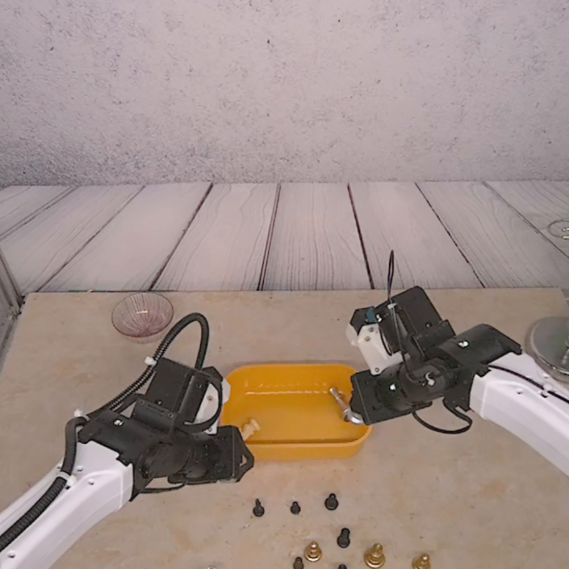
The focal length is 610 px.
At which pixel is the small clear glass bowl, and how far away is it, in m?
(141, 316), 1.183 m
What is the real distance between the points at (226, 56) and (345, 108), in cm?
20.5
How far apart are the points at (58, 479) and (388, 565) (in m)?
0.546
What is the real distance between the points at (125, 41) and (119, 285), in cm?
50.2
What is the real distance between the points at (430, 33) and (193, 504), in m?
0.790
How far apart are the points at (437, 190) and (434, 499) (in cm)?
54.1
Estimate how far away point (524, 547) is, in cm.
89.8
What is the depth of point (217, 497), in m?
0.954
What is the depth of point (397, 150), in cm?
104.1
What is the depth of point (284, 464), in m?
0.992
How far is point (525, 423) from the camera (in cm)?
55.6
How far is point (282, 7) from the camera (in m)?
0.866
